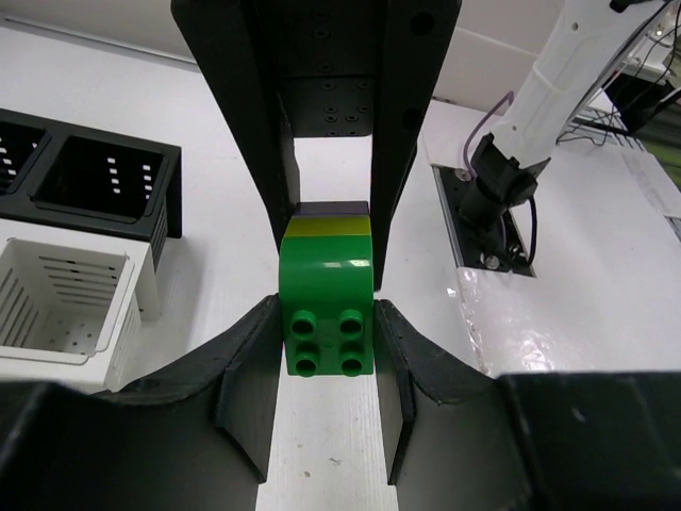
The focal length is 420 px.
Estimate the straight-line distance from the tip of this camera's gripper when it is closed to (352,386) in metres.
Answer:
0.301

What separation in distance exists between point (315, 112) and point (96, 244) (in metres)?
0.203

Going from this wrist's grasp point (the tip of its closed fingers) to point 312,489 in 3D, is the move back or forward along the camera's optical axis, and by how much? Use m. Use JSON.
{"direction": "forward", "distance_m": 0.213}

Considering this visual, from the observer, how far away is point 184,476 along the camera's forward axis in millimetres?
63

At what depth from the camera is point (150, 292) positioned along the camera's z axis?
357 millimetres

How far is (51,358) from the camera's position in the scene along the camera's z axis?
24.3 centimetres

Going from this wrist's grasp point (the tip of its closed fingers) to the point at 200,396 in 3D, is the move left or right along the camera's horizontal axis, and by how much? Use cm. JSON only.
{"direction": "left", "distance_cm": 1.7}

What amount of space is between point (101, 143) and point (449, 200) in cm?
47.1

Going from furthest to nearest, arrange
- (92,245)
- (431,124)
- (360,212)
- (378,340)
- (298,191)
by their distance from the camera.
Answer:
1. (431,124)
2. (92,245)
3. (298,191)
4. (360,212)
5. (378,340)

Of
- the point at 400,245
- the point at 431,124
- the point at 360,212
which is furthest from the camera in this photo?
the point at 431,124

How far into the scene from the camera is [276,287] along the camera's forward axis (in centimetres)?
46.9

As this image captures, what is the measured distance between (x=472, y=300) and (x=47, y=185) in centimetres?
46.9

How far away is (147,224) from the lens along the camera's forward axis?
315mm

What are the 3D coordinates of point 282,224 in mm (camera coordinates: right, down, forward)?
(-25, -15, 169)

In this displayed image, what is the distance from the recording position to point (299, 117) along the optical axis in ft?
0.614

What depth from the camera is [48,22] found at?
64.5cm

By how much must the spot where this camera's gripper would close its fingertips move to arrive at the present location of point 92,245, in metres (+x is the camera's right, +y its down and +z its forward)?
(-0.172, -0.028, 0.142)

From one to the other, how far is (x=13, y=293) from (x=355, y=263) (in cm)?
28.2

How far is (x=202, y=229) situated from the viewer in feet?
1.591

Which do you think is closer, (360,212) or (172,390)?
(172,390)

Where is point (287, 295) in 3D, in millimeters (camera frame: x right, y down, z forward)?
(-18, 11, 138)

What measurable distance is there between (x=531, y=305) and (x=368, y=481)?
1.089ft

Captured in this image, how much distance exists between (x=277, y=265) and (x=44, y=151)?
24.4 centimetres

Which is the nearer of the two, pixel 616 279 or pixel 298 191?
pixel 298 191

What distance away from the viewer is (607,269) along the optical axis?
2.173ft

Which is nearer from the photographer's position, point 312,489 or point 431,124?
point 312,489

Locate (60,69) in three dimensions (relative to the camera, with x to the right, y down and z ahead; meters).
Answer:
(-0.389, -0.263, 0.566)
